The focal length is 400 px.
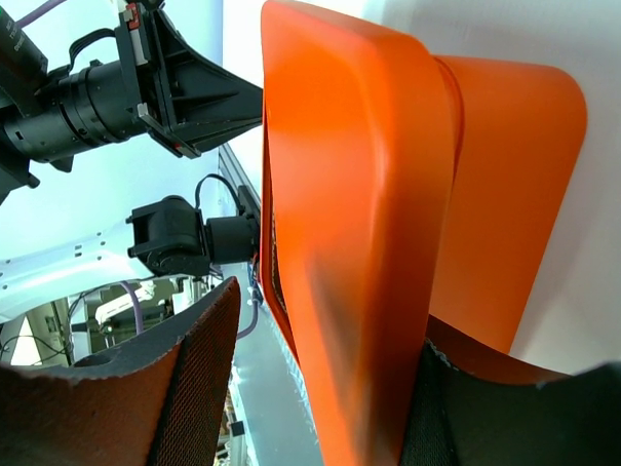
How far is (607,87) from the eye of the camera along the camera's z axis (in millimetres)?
124

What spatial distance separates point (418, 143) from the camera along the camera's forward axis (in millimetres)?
70

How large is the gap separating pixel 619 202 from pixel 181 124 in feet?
0.866

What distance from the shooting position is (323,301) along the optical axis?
123mm

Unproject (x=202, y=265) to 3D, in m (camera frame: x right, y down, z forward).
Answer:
(-0.131, 0.039, 0.488)

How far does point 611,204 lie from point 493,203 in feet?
0.125

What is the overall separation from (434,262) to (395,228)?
0.040 ft

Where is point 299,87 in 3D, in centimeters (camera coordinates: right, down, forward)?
(-0.3, -4.4, 12.1)

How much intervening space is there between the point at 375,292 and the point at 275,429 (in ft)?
1.795

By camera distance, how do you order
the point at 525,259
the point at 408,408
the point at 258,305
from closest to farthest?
the point at 408,408 < the point at 525,259 < the point at 258,305

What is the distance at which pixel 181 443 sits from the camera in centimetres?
8.0

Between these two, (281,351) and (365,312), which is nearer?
(365,312)

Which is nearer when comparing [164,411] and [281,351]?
[164,411]

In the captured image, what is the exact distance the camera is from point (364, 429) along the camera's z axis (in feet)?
0.321

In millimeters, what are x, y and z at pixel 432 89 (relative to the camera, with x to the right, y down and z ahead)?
(22, -25, 71)

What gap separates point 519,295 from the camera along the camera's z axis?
0.502 ft

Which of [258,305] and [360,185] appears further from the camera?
[258,305]

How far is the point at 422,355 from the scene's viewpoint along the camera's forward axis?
85mm

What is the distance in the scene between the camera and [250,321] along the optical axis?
0.629 metres

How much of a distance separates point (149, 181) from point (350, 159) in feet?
2.511

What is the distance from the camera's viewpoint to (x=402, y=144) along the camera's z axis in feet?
0.228

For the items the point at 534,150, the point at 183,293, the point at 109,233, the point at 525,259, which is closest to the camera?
the point at 534,150

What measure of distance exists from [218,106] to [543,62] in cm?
22.5
